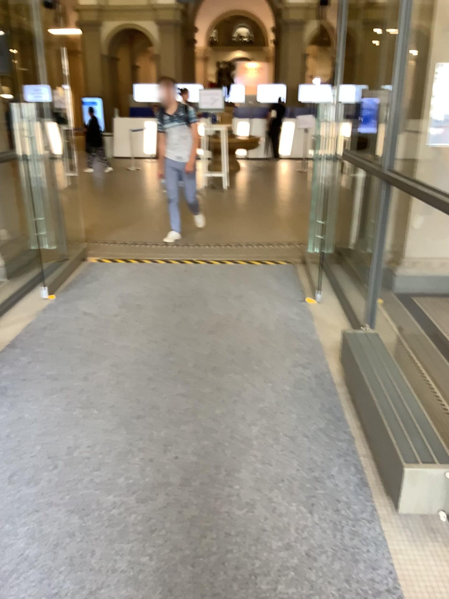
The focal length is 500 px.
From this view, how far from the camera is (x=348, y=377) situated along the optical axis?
2.53m

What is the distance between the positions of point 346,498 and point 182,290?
265cm

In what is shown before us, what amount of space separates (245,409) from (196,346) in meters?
0.81

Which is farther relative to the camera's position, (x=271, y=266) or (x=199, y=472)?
(x=271, y=266)

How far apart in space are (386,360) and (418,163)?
2226 mm

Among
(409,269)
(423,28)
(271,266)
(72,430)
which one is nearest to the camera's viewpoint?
(72,430)

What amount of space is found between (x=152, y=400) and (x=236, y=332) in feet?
3.31

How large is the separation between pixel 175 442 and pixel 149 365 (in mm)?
802

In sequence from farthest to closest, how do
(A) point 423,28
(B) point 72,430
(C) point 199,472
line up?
(A) point 423,28 > (B) point 72,430 > (C) point 199,472

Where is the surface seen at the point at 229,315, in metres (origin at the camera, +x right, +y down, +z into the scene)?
(0.03, 0.14, 3.86)

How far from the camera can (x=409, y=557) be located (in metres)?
1.78

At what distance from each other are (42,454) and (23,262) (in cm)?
277

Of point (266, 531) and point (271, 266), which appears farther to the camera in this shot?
point (271, 266)

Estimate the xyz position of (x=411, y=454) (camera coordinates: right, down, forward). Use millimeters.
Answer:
(696, 584, 1869)

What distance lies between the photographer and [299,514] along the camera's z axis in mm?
1968

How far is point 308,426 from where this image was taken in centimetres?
252

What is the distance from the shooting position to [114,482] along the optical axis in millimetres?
2148

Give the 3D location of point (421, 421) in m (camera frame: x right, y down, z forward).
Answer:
(0.80, 0.51, 2.05)

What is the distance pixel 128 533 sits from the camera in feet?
6.20

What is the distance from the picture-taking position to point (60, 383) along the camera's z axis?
115 inches

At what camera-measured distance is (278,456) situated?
7.56 feet

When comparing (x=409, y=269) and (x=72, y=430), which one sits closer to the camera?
(x=72, y=430)

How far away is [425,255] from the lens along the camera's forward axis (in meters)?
4.31
